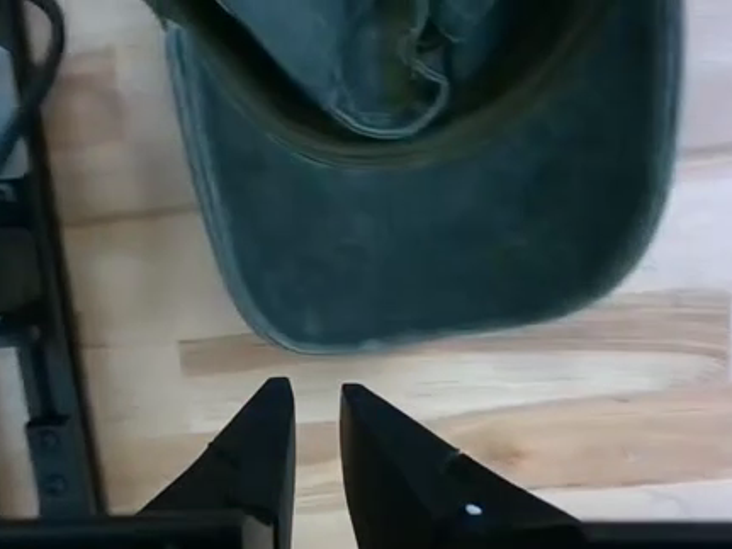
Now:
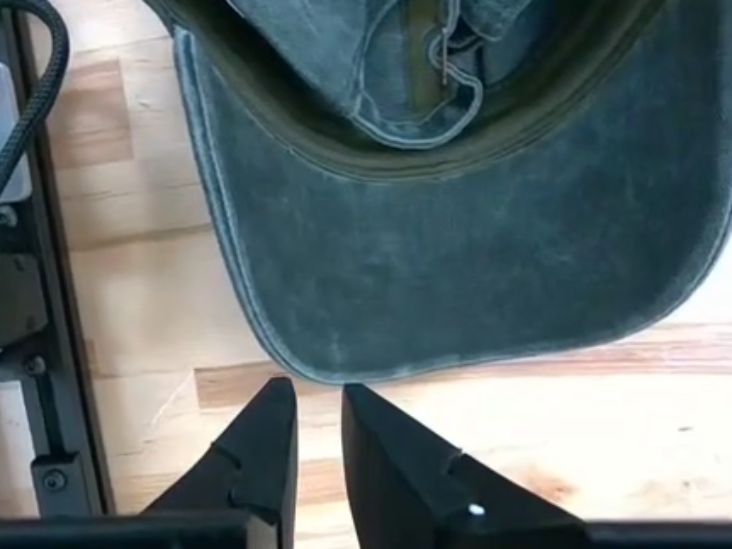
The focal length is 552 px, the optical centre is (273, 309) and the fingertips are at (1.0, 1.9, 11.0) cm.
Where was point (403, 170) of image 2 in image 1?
[375, 158]
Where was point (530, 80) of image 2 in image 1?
[491, 78]
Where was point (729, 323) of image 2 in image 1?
[662, 305]
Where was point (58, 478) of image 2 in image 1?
[51, 438]
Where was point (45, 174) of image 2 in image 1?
[40, 153]
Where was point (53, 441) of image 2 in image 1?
[46, 404]
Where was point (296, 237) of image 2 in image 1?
[276, 218]
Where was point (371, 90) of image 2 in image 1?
[347, 84]
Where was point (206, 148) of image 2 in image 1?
[194, 133]
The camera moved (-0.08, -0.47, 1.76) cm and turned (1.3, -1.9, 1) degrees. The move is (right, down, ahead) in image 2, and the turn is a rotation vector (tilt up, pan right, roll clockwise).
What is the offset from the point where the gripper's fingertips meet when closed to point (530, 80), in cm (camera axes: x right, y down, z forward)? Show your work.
Same point in image 1: (491, 78)
Lens distortion: small
With the camera's turn undone = (491, 78) rotated by (-1.3, 1.9, -1) degrees = (506, 86)
Parallax in x = 506 - 530 = -24 px
Pixels from centre = 506 - 273 = 233 px
Depth = (focal length * move right - pixels from centre * move ahead) / parallax = (552 * (-0.08) - 233 * 1.76) / (-24) = (-44.16 - 410.08) / (-24) = -454.24 / (-24) = 18.9 cm
Right of the camera = (x - centre x) * depth / focal length = (530 - 273) * 18.9 / 552 = 8.8 cm
Down from the camera = (y - centre y) * depth / focal length = (80 - 309) * 18.9 / 552 = -7.8 cm
Offset = (right, down, depth) - fingertips = (8.8, -7.8, 18.9) - (1.0, 1.9, 11.0) = (7.8, -9.7, 7.9) cm
Between the fingers? no
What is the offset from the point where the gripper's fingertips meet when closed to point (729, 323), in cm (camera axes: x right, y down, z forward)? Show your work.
Same point in image 1: (662, 305)
Lens distortion: small
With the camera's turn undone = (662, 305) rotated by (-1.3, 1.9, -1) degrees = (690, 310)
Parallax in x = 690 - 729 = -39 px
Pixels from centre = 690 - 273 = 417 px
Depth = (focal length * move right - pixels from centre * move ahead) / parallax = (552 * (-0.08) - 417 * 1.76) / (-39) = (-44.16 - 733.92) / (-39) = -778.08 / (-39) = 20.0 cm
Right of the camera ~ 16.8 cm
Down from the camera ~ 0.5 cm
Offset = (right, down, depth) - fingertips = (16.8, 0.5, 20.0) - (1.0, 1.9, 11.0) = (15.8, -1.4, 9.0) cm
Between the fingers? no
